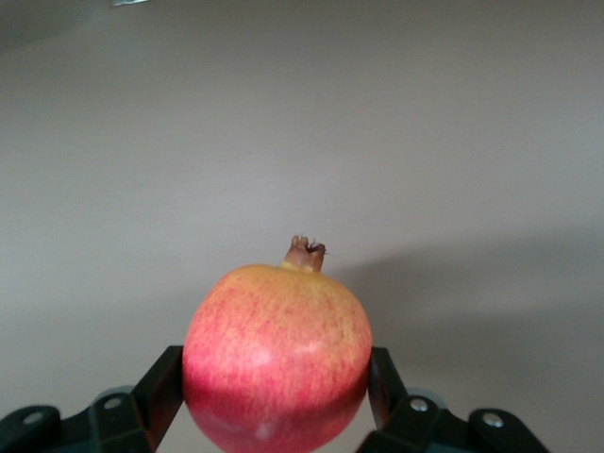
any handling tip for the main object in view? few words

firm but gentle, don't bruise it

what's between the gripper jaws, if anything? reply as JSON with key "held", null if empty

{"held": "pomegranate"}

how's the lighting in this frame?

dim and soft, some shadows

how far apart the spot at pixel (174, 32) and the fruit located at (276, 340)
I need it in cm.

28.6

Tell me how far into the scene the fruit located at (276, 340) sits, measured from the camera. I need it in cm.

12.0

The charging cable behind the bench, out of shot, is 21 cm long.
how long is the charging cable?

The charging cable is 21 cm long.

